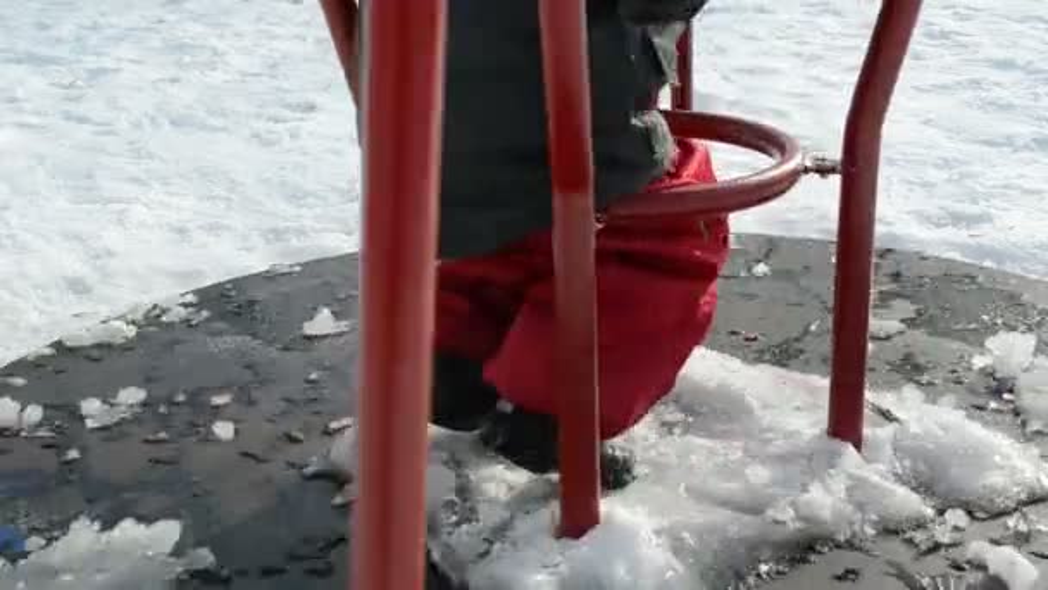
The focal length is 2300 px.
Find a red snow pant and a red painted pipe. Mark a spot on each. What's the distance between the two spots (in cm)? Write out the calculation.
Red snow pant: pixel (628, 306), depth ≈ 270.3 cm
Red painted pipe: pixel (685, 73), depth ≈ 328.1 cm
Difference across the image ≈ 34.7 cm
Depth difference = 328.1 - 270.3 = 57.8 cm
Total distance = sqrt(difference across the image^2 + depth difference^2) = sqrt(34.7^2 + 57.8^2) = 67.4 cm
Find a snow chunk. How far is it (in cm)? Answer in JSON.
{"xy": [102, 335], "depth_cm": 335.8}
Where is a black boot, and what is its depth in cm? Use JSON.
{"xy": [542, 447], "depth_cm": 277.1}
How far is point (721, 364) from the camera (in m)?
3.180
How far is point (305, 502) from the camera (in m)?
2.821
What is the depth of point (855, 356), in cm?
281.9
